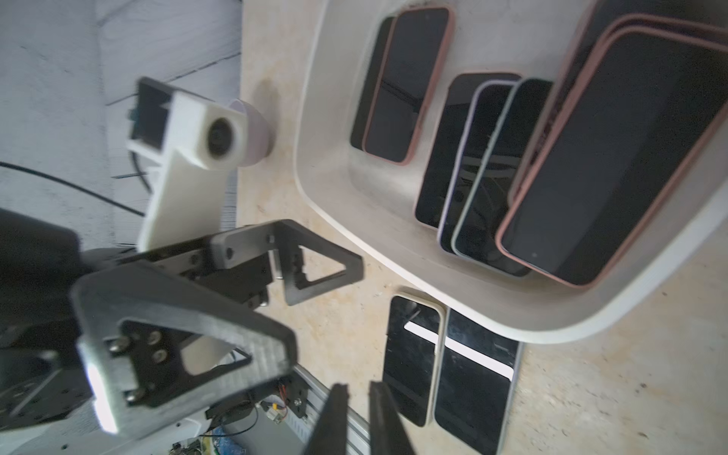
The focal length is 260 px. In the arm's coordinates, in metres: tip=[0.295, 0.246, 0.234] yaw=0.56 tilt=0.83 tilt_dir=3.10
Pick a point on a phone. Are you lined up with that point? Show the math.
Phone: at (421, 33)
Going straight down, the gripper lands at: (487, 300)
Offset right in the image ≈ -0.082 m
Offset up in the image ≈ 0.255 m
Image right, in the arm's axes = (cos(yaw), sin(yaw)) = (cos(0.56), sin(0.56)) = (0.847, 0.531)
Image up, in the arm's axes = (-sin(yaw), cos(yaw)) = (-0.531, 0.847)
Move = offset right × image right + offset up × image up = -0.082 × (0.847, 0.531) + 0.255 × (-0.531, 0.847) = (-0.205, 0.172) m
Target = tip + move = (0.295, 0.246) + (-0.205, 0.172) = (0.090, 0.418) m
Distance to move = √((-0.205)² + 0.172²) = 0.268 m
Lined up (within 0.02 m)? 0.268 ≥ 0.02, so no
